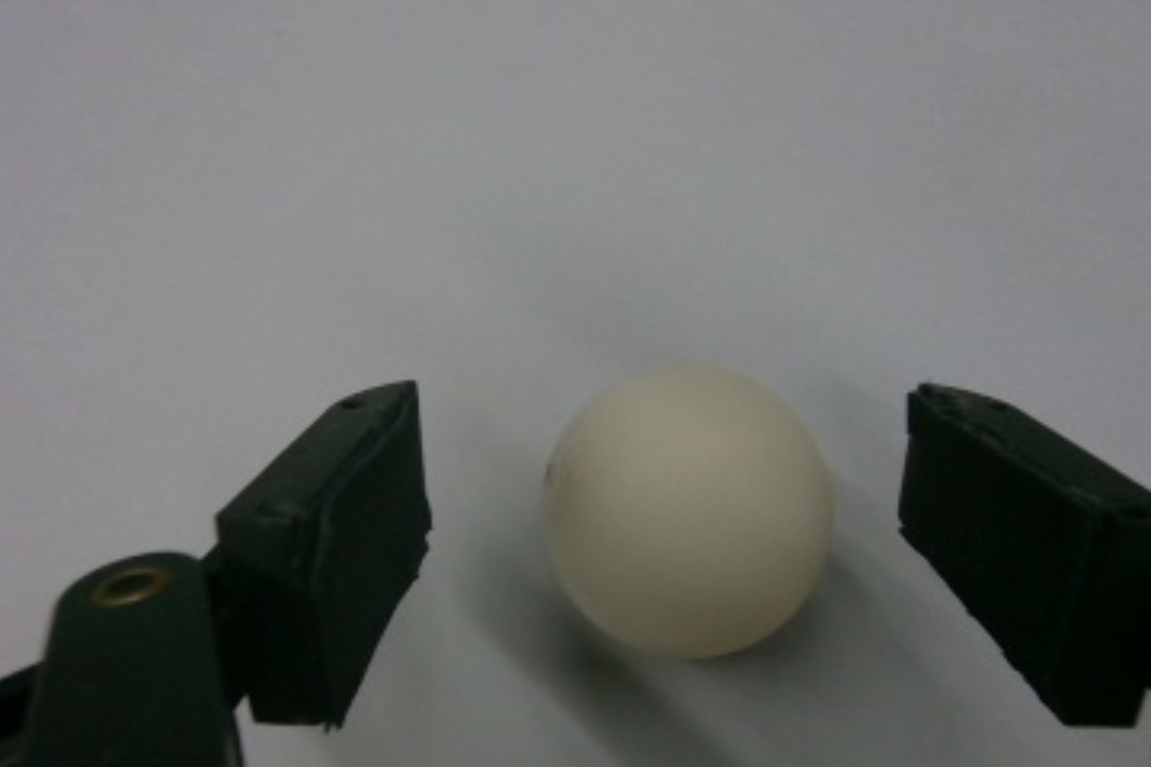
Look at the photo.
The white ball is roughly 1.4 inches across.
